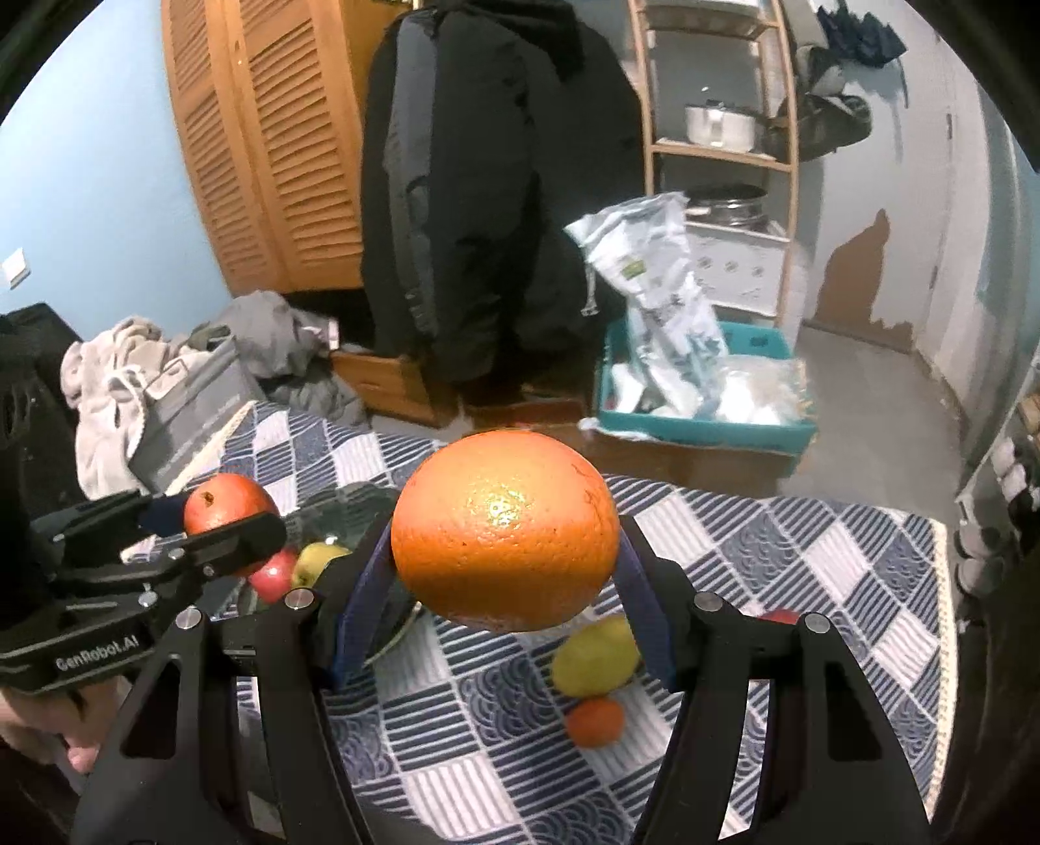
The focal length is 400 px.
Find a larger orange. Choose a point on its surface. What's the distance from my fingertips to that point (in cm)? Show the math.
Where the fingertips would meet: at (506, 531), depth ≈ 12.9 cm
Larger orange: at (504, 529), depth ≈ 8.9 cm
Forward = object depth - fingertip depth = 8.9 - 12.9 = -4.0 cm
Right of the fingertips ≈ -0.1 cm
Down from the fingertips ≈ -1.2 cm
Distance = √(forward² + right² + down²) = √((-4.0)² + (-0.1)² + (-1.2)²) = 4.2 cm
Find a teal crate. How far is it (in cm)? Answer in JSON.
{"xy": [745, 338], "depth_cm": 65.0}
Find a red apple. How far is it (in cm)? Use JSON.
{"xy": [272, 579], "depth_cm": 34.1}
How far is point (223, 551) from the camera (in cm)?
11.1
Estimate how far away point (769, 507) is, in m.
0.35
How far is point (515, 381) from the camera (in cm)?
99.6
